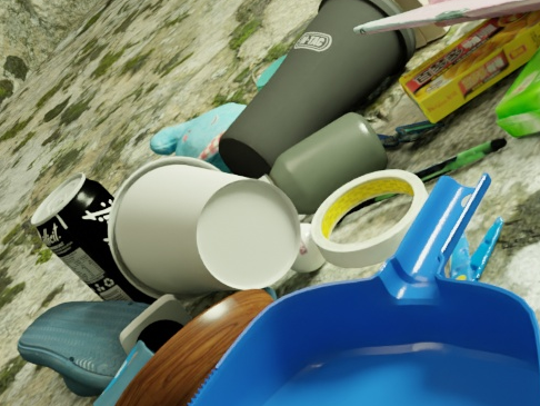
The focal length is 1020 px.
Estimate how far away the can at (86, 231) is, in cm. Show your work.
Edge pixels: (50, 193), (156, 298)
Actual span across the view ~ 14.7 cm
Apparent span = sqrt((156 - 50)**2 + (298 - 193)**2) = 149 px
Depth = focal length * actual span / apparent span = 1020 * 14.7 / 149 = 100.6 cm
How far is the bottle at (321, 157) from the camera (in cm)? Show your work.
Edge pixels: (283, 191), (376, 133)
Actual span across the view ~ 9.4 cm
Apparent span = sqrt((376 - 283)**2 + (191 - 133)**2) = 110 px
Depth = focal length * actual span / apparent span = 1020 * 9.4 / 110 = 87.2 cm
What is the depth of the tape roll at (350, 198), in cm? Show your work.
Edge pixels: (312, 216), (416, 215)
Actual span across the view ~ 8.0 cm
Apparent span = sqrt((416 - 312)**2 + (216 - 215)**2) = 104 px
Depth = focal length * actual span / apparent span = 1020 * 8.0 / 104 = 78.5 cm
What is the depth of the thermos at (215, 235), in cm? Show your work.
Edge pixels: (108, 227), (300, 227)
Actual span across the view ~ 16.0 cm
Apparent span = 300 - 108 = 192 px
Depth = focal length * actual span / apparent span = 1020 * 16.0 / 192 = 85.0 cm
